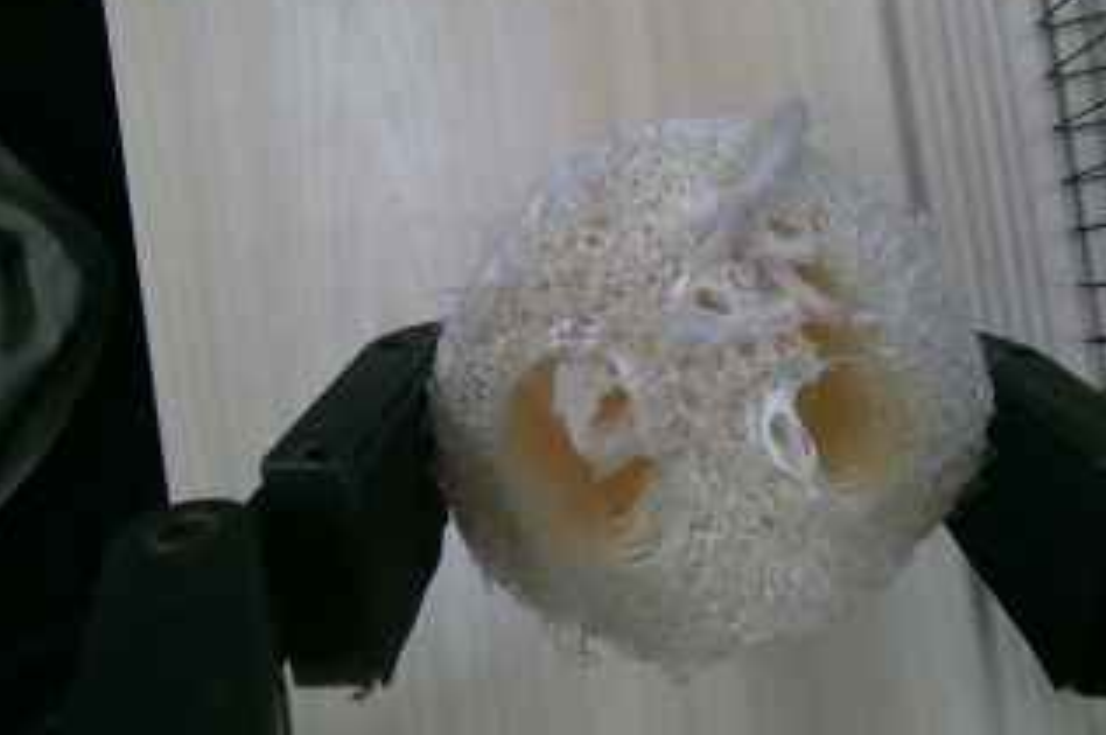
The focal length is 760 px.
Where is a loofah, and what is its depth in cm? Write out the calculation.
Position in the image: (708, 390)
Edge pixels: (512, 589), (885, 205)
Size in the image = √((885 − 512)² + (589 − 205)²) = 535 px
Real size ≈ 5.5 cm
Distance = focal length × real size ÷ size in the image = 760 × 5.5 ÷ 535 = 7.8 cm
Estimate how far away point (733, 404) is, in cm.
7.3
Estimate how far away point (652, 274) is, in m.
0.073
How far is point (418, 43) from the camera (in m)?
0.203
